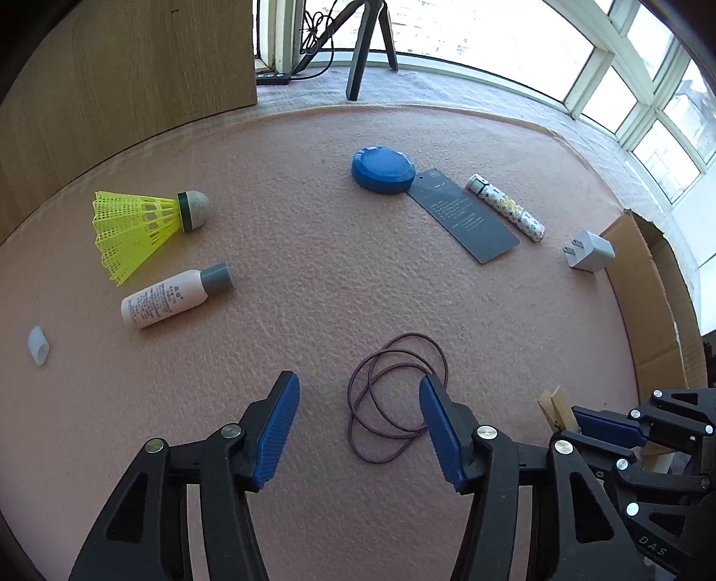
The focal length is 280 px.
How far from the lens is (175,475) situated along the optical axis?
56 mm

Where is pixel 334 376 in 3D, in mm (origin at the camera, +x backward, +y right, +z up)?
(-137, -13, -36)

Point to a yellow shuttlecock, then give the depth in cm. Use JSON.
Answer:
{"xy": [143, 223], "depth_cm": 12.2}

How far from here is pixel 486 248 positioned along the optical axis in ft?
0.609

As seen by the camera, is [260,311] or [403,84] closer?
[260,311]

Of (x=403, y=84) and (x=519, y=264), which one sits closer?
(x=519, y=264)

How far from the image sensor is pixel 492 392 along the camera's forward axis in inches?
5.68

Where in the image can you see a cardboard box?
(644, 286)

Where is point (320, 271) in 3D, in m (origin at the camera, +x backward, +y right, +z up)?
(-0.161, -0.023, 0.020)

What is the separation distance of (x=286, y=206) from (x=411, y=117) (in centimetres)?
20.3

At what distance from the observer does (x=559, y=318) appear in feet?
0.572

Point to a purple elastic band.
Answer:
[394, 397]

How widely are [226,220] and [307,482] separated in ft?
0.551

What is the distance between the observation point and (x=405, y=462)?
12.3 cm

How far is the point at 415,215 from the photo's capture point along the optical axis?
0.627ft

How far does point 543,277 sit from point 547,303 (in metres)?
0.024

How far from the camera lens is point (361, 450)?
4.86 inches

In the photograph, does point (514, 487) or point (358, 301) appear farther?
point (358, 301)

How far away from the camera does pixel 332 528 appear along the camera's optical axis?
0.104m

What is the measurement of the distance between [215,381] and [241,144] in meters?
0.206
